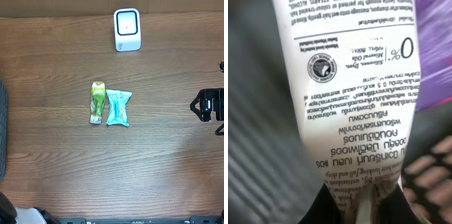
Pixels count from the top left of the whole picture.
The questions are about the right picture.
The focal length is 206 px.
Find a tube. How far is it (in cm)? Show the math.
Pixel: (354, 91)
Opposite edges: (294, 105), (417, 95)
Size in pixels = sqrt((417 - 294)**2 + (105 - 95)**2) = 123 px
Actual size ~ 4.4 cm
Distance = focal length * actual size / size in pixels = 206 * 4.4 / 123 = 7.4 cm
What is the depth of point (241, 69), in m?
0.210
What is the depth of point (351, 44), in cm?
7.0
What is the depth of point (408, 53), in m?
0.072
